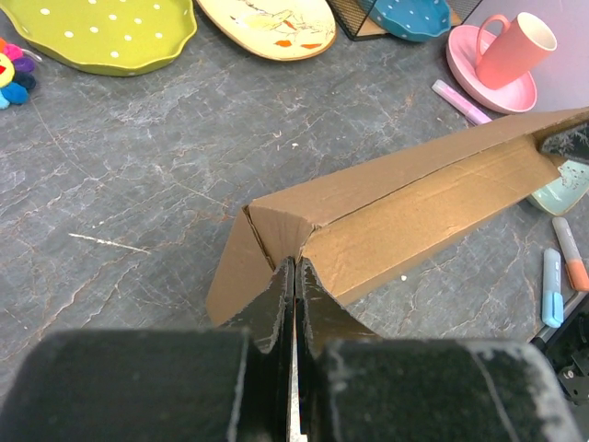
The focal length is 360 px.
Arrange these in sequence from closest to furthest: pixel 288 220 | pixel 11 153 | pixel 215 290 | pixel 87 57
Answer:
1. pixel 288 220
2. pixel 215 290
3. pixel 11 153
4. pixel 87 57

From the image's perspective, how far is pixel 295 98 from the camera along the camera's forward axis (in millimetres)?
469

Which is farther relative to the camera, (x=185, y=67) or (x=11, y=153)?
(x=185, y=67)

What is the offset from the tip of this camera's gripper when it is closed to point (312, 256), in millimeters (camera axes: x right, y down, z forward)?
(8, -1, 35)

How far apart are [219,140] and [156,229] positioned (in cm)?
12.5

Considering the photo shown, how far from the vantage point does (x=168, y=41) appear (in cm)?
41.7

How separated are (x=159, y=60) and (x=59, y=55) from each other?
0.305 feet

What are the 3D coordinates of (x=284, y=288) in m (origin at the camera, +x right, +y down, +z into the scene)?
(-0.004, 0.020, 0.108)

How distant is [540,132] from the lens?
0.289 m

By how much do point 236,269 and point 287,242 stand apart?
63 millimetres

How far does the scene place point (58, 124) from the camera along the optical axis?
34.2 cm

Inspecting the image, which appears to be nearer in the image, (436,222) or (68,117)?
(436,222)

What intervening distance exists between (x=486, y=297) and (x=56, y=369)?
0.499 meters

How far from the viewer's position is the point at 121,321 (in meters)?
0.295

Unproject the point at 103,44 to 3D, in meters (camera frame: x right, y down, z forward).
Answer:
(-0.211, -0.191, 0.384)

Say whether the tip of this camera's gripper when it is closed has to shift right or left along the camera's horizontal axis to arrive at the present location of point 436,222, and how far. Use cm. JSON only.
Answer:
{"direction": "right", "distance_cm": 8.7}

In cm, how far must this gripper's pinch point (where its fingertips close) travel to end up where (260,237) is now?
3.5

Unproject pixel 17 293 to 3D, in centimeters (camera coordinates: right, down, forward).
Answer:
(-21.9, 5.5, 27.7)

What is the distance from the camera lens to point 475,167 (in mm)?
257

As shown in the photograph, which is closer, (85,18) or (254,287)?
(254,287)

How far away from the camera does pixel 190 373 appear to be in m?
0.032

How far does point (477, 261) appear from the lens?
47.1 centimetres

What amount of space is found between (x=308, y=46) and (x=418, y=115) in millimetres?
194

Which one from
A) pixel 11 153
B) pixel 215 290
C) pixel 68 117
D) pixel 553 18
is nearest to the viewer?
pixel 215 290

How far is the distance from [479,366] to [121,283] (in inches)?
12.80

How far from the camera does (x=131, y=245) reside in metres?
0.322

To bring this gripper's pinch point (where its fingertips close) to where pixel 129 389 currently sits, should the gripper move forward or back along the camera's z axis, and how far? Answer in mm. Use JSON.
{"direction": "back", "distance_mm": 118}
